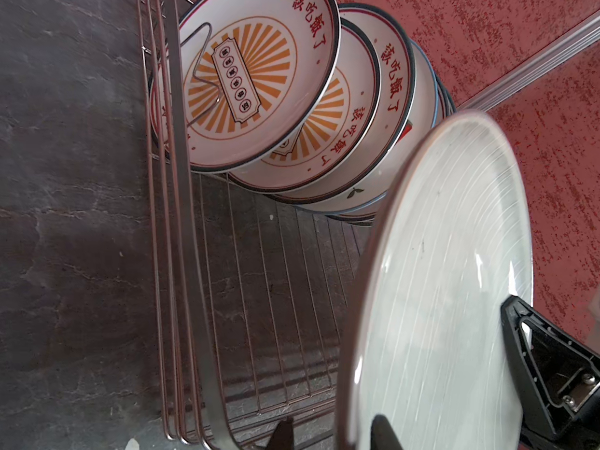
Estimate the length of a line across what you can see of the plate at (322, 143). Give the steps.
True span: about 15.4 cm
Edges: (269, 192), (374, 48)
Span in pixels = sqrt((374 - 269)^2 + (192 - 48)^2) = 178 px
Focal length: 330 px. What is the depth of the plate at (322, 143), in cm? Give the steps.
Distance from the camera = focal length * true span / span in pixels = 330 * 15.4 / 178 = 28.6 cm
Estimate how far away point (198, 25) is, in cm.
29.8
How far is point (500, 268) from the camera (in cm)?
20.5
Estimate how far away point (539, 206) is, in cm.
67.0
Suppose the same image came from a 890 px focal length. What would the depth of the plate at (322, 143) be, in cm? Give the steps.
Distance from the camera = focal length * true span / span in pixels = 890 * 15.4 / 178 = 77.0 cm
